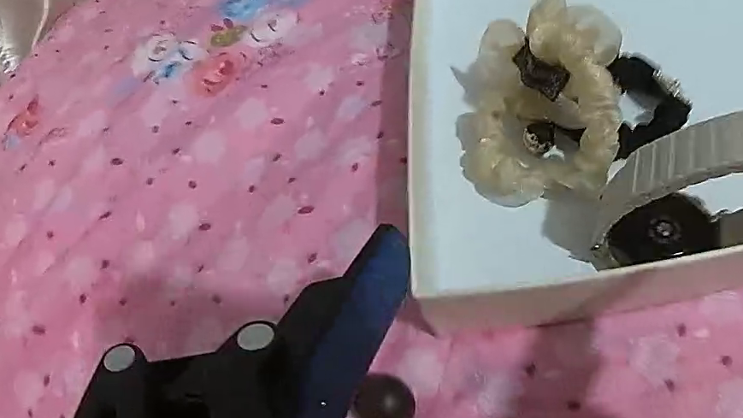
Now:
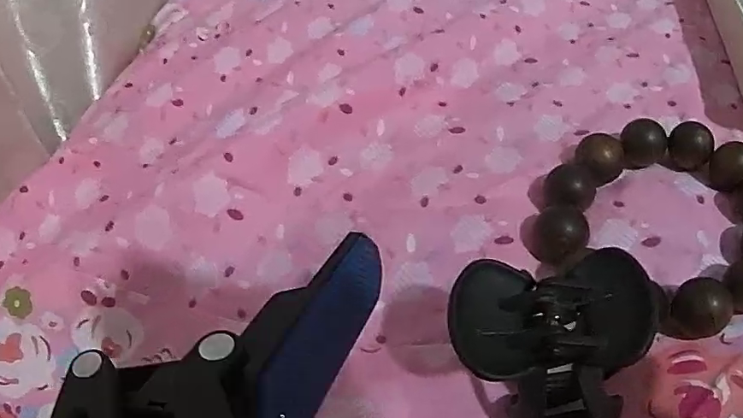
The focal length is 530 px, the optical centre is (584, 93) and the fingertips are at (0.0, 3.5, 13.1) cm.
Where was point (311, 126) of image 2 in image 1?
[20, 348]
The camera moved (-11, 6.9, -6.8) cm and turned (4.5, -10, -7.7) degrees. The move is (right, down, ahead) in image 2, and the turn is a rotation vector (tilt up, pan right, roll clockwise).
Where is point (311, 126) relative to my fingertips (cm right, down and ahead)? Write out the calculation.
Match in image 1: (20, 348)
Lens distortion: too large to triangulate
Depth ≈ 19.5 cm
Right of the camera ≈ -11.1 cm
Down from the camera ≈ 1.3 cm
From the fingertips = (right, down, depth) − fingertips = (-11.1, 1.3, 19.5) − (0.0, 3.5, 13.1) = (-11.1, -2.2, 6.4) cm
If I closed now, would that point be between the fingertips? no
